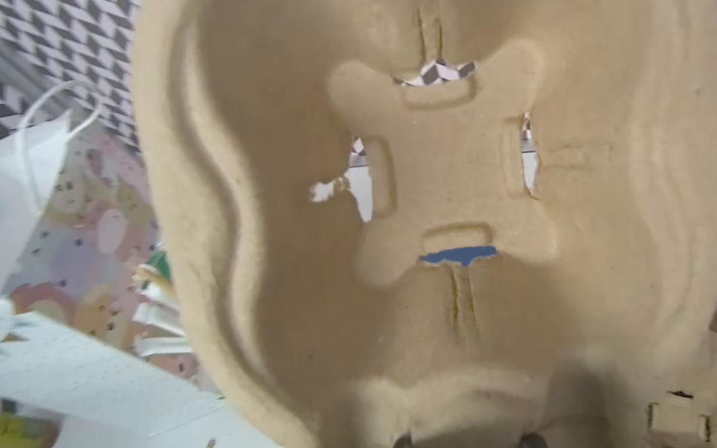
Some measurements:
camera depth of the tan two-cup carrier at (437,173) (meters): 0.124
closer one (point (90,181), point (238,304)): point (238,304)
point (156,99) depth (from camera) (meters): 0.089
camera range to point (169,357) (meters): 0.453
point (428,230) depth (from camera) (meters): 0.127
